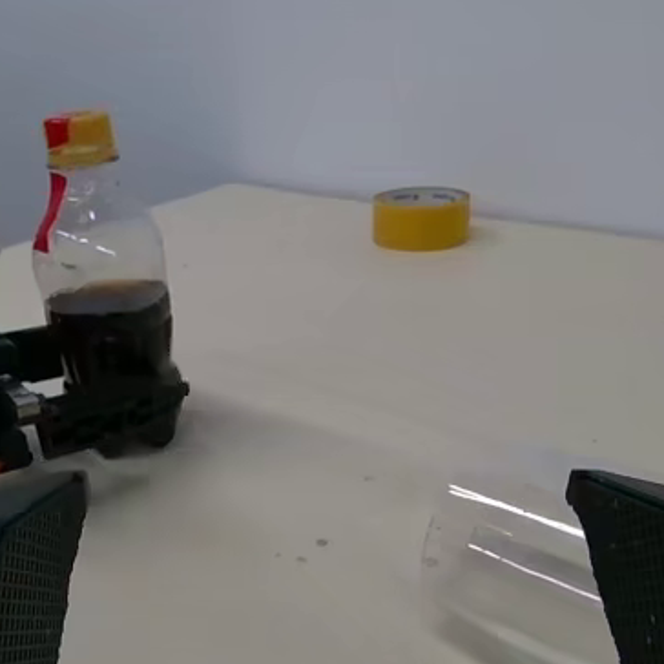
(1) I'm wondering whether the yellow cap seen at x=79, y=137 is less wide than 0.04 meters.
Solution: yes
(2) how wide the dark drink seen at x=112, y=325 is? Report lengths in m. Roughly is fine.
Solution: Probably around 0.05 meters.
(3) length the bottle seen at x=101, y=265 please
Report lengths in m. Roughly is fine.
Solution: Best guess, 0.12 meters.
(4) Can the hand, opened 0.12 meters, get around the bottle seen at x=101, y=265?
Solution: yes
